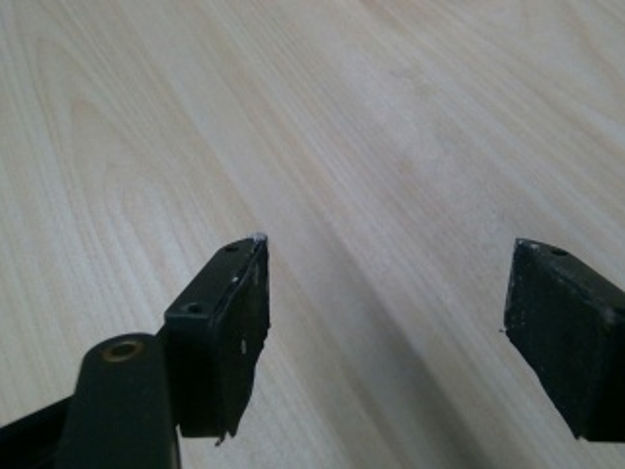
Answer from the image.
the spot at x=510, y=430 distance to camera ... 11.8 centimetres.
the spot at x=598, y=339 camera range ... 6.4 centimetres.
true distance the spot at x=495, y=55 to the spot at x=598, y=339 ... 12.9 centimetres.
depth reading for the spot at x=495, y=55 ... 15.7 centimetres.
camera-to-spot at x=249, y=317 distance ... 8.4 centimetres.
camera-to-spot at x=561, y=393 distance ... 7.4 centimetres.
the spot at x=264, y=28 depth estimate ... 18.2 centimetres.
